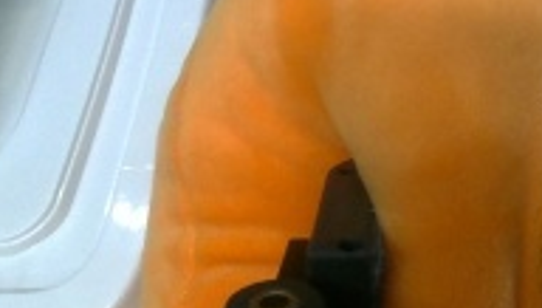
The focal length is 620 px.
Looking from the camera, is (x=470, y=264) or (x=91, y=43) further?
(x=91, y=43)

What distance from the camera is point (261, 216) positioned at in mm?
117

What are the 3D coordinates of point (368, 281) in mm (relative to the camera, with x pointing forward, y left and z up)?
(75, -12, -16)

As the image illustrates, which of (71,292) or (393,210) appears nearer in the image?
(393,210)

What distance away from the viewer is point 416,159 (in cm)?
8.4

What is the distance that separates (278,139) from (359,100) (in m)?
0.03

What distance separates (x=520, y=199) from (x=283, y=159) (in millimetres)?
47

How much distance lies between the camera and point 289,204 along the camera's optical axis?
0.12m

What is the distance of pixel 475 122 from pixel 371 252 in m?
0.02

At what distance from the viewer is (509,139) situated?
0.08 metres

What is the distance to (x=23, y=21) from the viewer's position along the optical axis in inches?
10.38

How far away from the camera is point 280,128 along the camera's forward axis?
0.11 meters

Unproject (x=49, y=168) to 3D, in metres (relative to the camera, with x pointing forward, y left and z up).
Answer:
(0.224, 0.073, -0.005)

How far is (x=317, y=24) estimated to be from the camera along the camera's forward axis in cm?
9.7

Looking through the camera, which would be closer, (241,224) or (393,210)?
(393,210)

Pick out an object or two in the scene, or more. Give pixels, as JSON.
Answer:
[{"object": "orange plush toy", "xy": [453, 55]}]

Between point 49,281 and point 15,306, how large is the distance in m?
0.01

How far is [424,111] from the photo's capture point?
0.09 m
